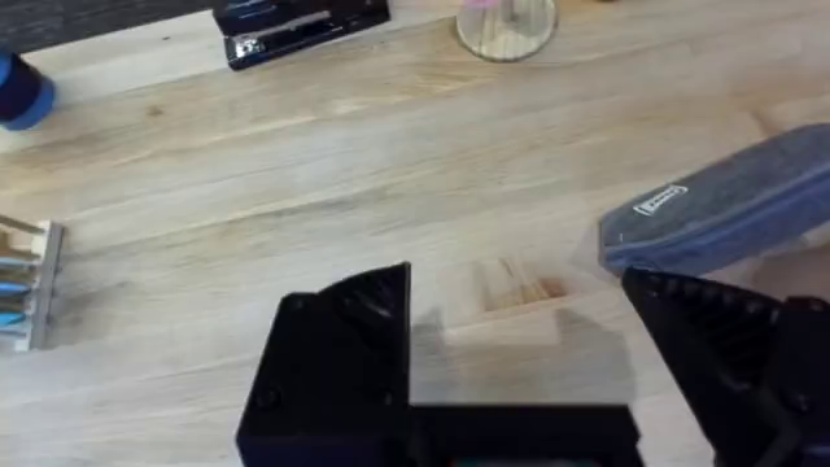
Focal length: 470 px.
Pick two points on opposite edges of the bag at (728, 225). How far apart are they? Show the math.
True span ≈ 7.5 cm
Endpoints: (704, 168), (742, 258)
Apparent span = √((742 - 704)² + (258 - 168)²) = 98 px
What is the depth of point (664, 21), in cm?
47.9
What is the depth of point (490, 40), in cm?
48.8
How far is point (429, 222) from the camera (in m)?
0.446
